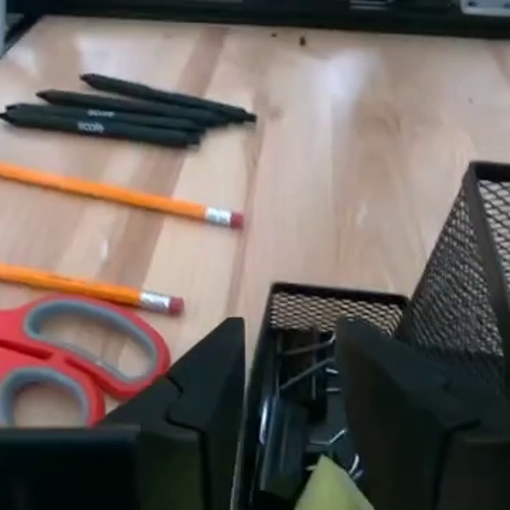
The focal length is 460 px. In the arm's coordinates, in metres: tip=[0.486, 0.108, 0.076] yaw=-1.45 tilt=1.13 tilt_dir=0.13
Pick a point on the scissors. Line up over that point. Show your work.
Scissors: pixel (0, 342)
Going straight down, the gripper lands at: (279, 443)
Gap right in the picture ≈ -0.115 m
Gap up in the picture ≈ 0.045 m
Picture right, in the arm's axes = (cos(yaw), sin(yaw)) = (cos(-1.45), sin(-1.45)) = (0.121, -0.993)
Picture up, in the arm's axes = (-sin(yaw), cos(yaw)) = (0.993, 0.121)
Move = gap right · picture right + gap up · picture up = -0.115 · (0.121, -0.993) + 0.045 · (0.993, 0.121) = (0.031, 0.120) m
Target = tip + move = (0.486, 0.108) + (0.031, 0.120) = (0.517, 0.228) m
Distance to move = √(0.031² + 0.120²) = 0.124 m
Lined up before moving (within 0.02 m)? 0.124 ≥ 0.02, so no
